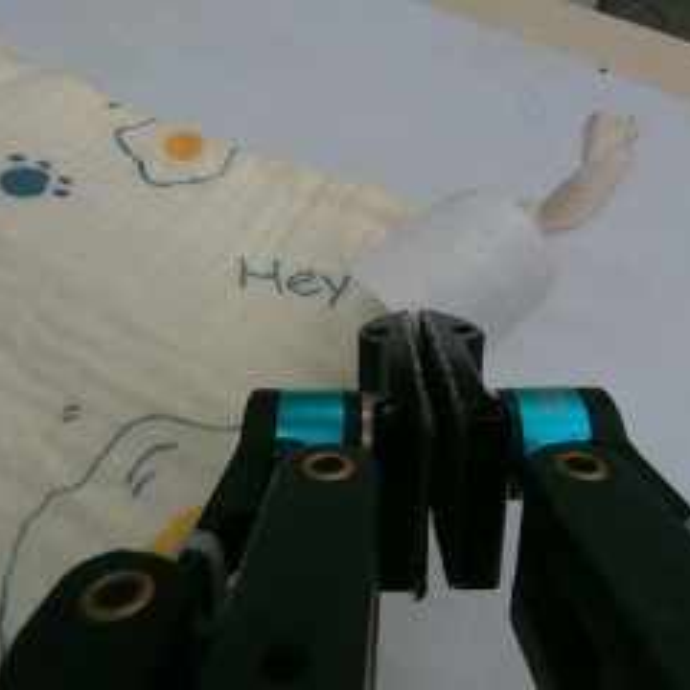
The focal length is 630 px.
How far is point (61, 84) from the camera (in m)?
0.217
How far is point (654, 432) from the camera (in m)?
0.151
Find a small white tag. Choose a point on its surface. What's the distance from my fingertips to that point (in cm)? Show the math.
Where the fingertips would meet: pixel (399, 380), depth ≈ 11.2 cm
Small white tag: pixel (464, 265), depth ≈ 14.1 cm
Forward = object depth - fingertip depth = 14.1 - 11.2 = 2.9 cm
Right of the fingertips ≈ 1.7 cm
Down from the fingertips ≈ -2.4 cm
Straight-line distance = √(forward² + right² + down²) = √(2.9² + 1.7² + (-2.4)²) = 4.1 cm
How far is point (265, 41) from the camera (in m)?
0.233
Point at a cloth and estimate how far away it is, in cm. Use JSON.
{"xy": [38, 271], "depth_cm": 17.2}
